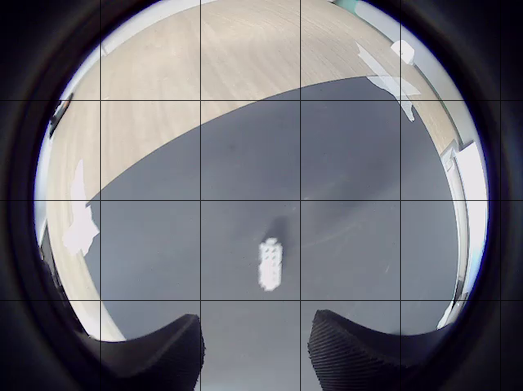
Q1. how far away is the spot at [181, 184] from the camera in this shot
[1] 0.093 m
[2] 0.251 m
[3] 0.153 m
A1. 3

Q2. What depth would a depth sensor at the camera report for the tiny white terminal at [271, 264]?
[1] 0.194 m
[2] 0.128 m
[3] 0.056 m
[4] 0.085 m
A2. 2

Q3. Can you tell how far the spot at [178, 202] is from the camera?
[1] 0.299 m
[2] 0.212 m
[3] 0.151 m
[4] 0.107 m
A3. 3

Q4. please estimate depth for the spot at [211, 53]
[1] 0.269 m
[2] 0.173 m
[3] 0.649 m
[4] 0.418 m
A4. 2

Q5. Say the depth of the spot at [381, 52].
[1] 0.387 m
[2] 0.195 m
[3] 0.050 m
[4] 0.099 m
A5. 2

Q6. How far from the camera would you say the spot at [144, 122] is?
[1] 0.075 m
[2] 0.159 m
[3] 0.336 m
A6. 2

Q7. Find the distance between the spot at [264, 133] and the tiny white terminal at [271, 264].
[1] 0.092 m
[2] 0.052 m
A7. 1

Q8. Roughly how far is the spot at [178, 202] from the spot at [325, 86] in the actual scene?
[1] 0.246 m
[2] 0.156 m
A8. 2

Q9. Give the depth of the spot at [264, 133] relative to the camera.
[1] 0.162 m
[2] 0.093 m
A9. 1

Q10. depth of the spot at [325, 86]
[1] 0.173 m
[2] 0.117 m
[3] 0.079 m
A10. 1

